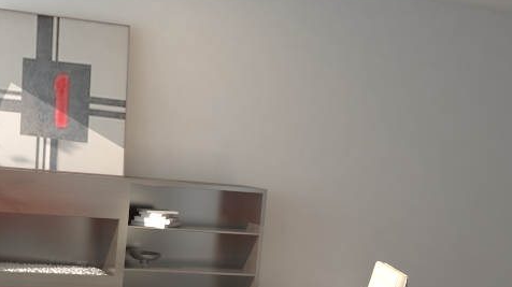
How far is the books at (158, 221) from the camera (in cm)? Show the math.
Edge pixels: (132, 220), (178, 223)
Physical size ≈ 39.9 cm
Size in the image = sqrt((178 - 132)^2 + (223 - 220)^2) = 46 px
Focal length ≈ 950 px
Depth = focal length * physical size / size in the image = 950 * 39.9 / 46 = 824.0 cm
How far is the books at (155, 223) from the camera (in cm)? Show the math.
Edge pixels: (130, 222), (180, 223)
Physical size ≈ 42.9 cm
Size in the image = sqrt((180 - 130)^2 + (223 - 222)^2) = 50 px
Depth = focal length * physical size / size in the image = 950 * 42.9 / 50 = 815.1 cm
